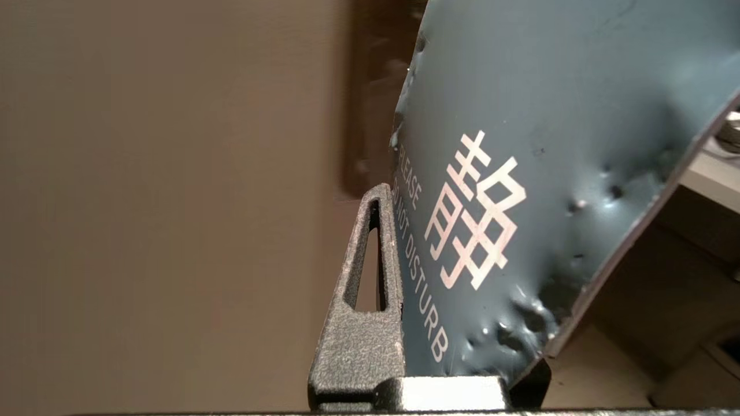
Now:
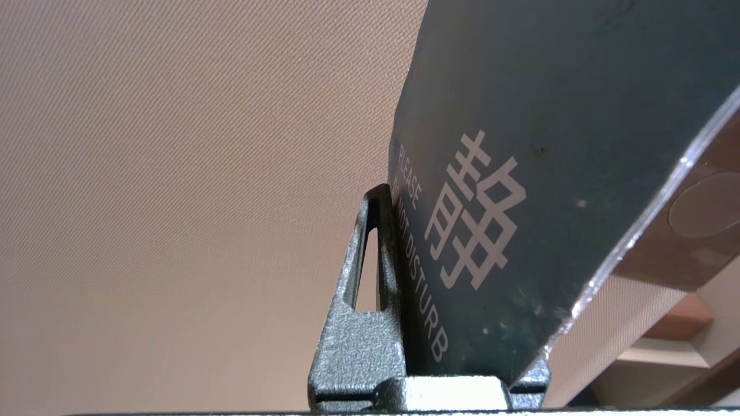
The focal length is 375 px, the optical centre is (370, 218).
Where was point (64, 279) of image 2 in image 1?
out of view
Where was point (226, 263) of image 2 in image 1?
[94, 283]
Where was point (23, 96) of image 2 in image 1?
out of view
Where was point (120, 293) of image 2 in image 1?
[11, 337]
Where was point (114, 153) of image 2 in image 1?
out of view
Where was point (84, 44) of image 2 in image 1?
out of view
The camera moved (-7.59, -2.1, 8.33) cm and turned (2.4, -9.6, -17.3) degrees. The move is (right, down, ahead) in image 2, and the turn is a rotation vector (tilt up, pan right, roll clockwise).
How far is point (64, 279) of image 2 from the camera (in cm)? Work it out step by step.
Match in image 1: out of view, so can't triangulate
Depth by eye ~ 20.4 cm
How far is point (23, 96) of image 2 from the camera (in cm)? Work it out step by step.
Match in image 1: out of view, so can't triangulate
Depth by eye ~ 14.6 cm
